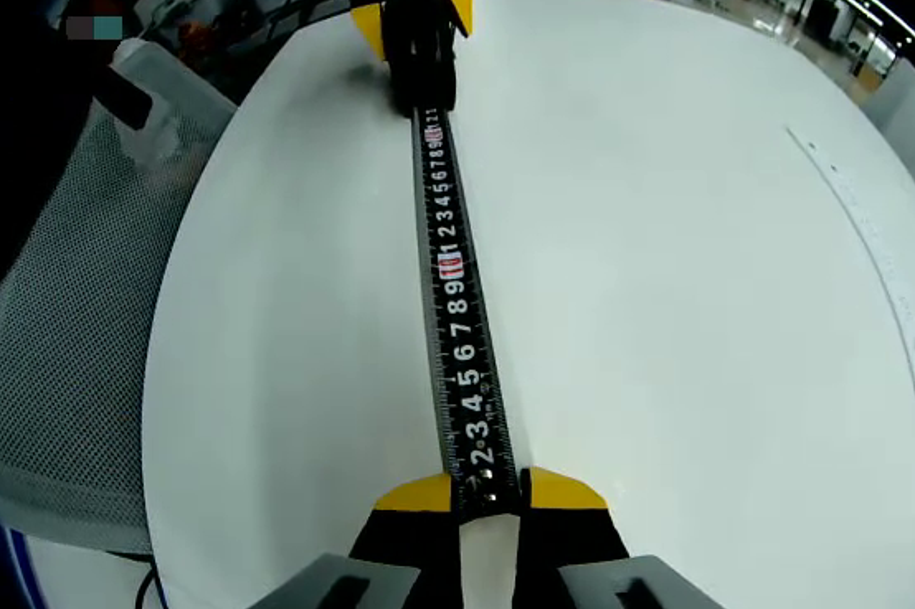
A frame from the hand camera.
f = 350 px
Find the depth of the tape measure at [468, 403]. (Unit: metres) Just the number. 0.12
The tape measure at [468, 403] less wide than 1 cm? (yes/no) No.
